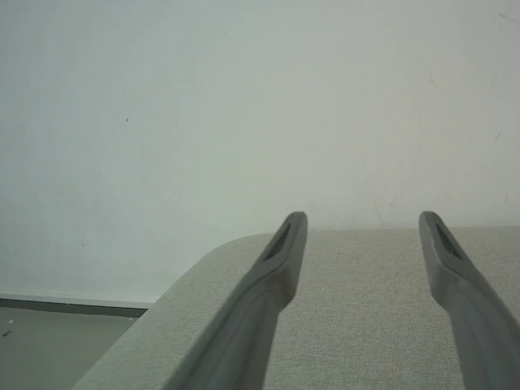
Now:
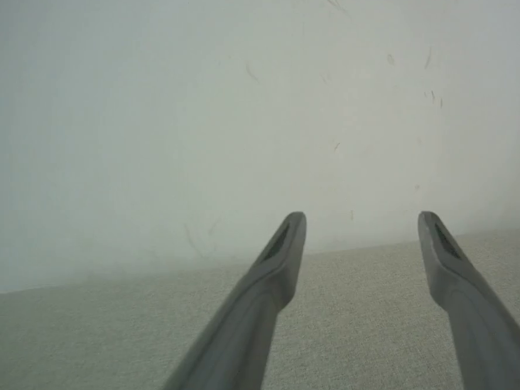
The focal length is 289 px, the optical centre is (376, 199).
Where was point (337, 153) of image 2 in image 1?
[496, 143]
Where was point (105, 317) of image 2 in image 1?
[346, 247]
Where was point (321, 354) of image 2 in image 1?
[498, 285]
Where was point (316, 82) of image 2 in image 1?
[483, 84]
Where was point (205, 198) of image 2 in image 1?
[390, 178]
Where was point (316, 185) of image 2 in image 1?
[475, 170]
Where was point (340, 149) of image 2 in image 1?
[499, 139]
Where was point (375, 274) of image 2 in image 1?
out of view
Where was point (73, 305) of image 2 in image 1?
[323, 239]
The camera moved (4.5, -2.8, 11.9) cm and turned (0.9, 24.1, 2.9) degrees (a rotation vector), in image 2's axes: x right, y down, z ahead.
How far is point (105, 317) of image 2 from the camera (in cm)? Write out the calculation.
Match in image 1: (346, 247)
Lens distortion: too large to triangulate
Depth by eye ≈ 26.7 cm
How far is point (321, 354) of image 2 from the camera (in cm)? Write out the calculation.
Match in image 1: (498, 285)
Lens distortion: small
With the camera's turn undone = (498, 285) rotated by (-0.9, -24.1, -2.9) degrees = (374, 280)
Disparity in y = 280 − 354 = -74 px
Pixels from centre = 280 − 199 = 81 px
Depth = (focal length × move down − pixels from centre × move ahead) ÷ disparity = (289 × (-2.8) − 81 × 11.9) ÷ (-74) = (-809.2 − 963.9) ÷ (-74) = -1773.1 ÷ (-74) = 24.0 cm
